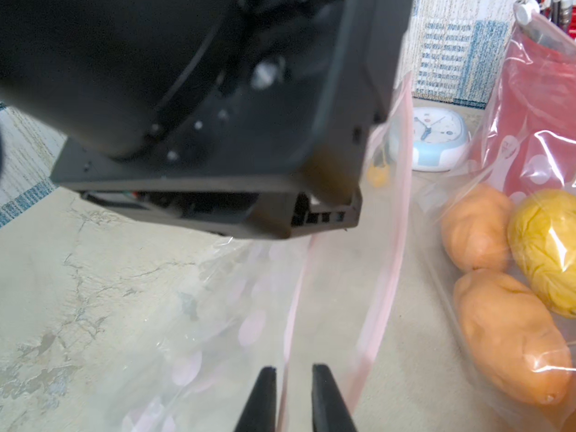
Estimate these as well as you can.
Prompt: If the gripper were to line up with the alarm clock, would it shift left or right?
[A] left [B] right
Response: [B]

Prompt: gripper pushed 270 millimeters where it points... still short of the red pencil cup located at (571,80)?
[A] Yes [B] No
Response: [B]

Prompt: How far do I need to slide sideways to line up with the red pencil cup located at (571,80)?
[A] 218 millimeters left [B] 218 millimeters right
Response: [B]

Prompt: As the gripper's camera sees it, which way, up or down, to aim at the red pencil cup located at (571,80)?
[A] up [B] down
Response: [A]

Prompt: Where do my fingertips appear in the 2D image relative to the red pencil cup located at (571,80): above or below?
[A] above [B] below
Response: [B]

